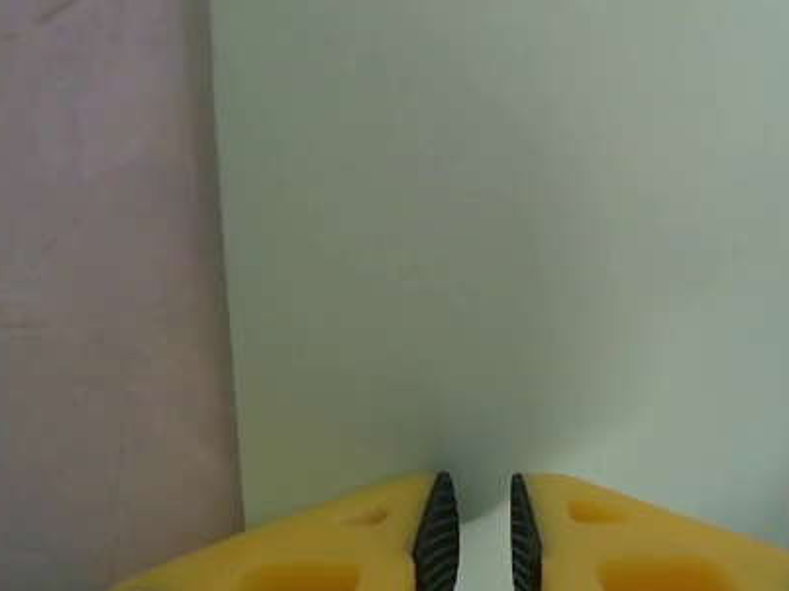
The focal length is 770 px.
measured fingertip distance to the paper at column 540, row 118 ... 4.8 cm
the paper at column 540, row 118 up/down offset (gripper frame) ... up 4.5 cm
